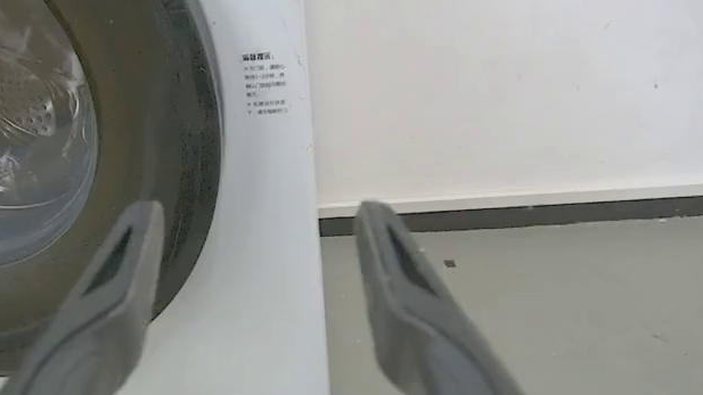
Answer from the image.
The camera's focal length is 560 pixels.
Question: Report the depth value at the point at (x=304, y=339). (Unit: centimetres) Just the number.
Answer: 51.3

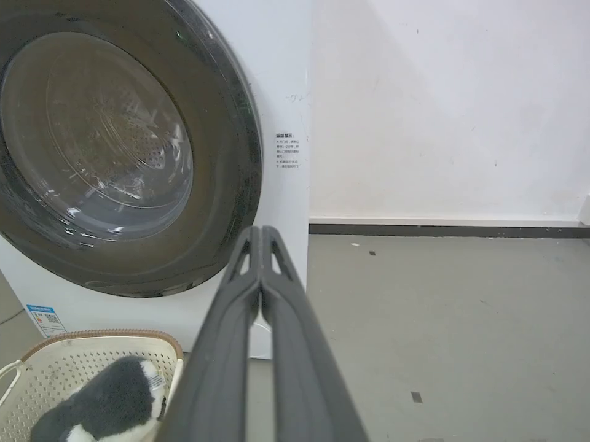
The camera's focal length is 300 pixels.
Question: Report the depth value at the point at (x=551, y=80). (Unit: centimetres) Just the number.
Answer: 80.2

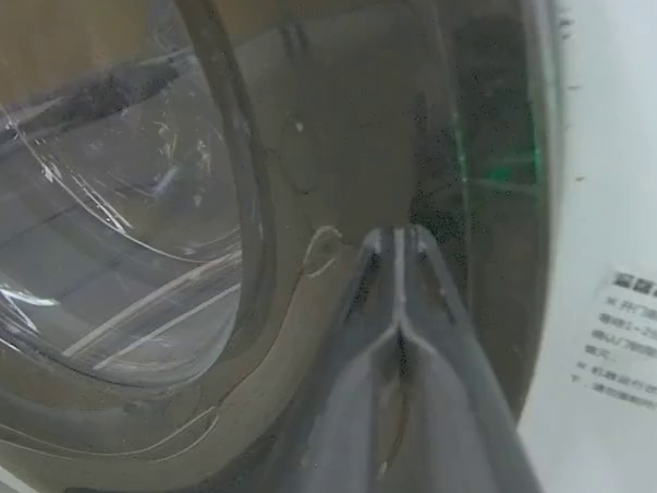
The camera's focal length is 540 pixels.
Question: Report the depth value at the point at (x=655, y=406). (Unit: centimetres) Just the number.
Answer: 15.6

